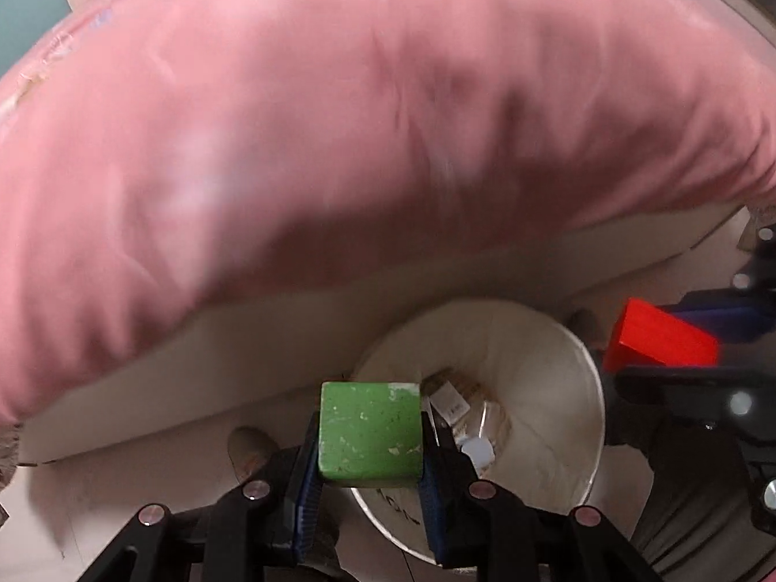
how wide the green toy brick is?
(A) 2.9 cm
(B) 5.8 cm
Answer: (A)
